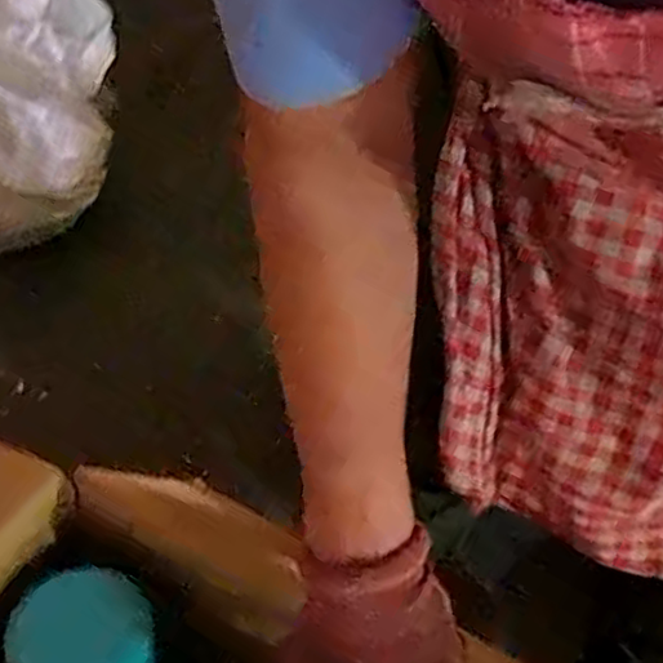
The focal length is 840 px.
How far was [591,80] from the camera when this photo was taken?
10.75 inches

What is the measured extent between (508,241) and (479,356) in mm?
79

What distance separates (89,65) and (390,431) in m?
1.22

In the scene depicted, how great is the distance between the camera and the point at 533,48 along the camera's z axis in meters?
0.28

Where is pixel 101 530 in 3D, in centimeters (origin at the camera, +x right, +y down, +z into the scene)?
(-17.4, 15.1, 62.0)

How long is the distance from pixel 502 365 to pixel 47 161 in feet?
3.01

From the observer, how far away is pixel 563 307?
0.53 meters

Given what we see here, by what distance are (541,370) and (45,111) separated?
38.40 inches

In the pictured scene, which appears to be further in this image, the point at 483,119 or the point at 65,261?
the point at 65,261

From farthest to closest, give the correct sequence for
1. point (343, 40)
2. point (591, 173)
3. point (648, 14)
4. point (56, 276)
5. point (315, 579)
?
point (56, 276), point (591, 173), point (315, 579), point (343, 40), point (648, 14)

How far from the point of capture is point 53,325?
137.4 centimetres

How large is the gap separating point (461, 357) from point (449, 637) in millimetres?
221

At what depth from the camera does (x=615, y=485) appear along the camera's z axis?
1.890 ft

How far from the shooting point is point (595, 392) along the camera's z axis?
552mm

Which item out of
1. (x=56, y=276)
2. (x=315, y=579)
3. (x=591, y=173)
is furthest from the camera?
(x=56, y=276)

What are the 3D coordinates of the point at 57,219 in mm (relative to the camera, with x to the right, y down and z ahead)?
(-437, -178, 1301)

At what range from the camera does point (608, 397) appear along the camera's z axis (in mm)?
549

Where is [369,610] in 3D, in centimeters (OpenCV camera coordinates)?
(1.6, 12.3, 37.4)

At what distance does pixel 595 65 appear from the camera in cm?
26.3

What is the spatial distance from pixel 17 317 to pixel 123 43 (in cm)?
53.5

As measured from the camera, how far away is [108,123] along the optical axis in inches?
55.64

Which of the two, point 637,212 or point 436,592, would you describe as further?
point 637,212

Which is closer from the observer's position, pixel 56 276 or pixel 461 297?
pixel 461 297
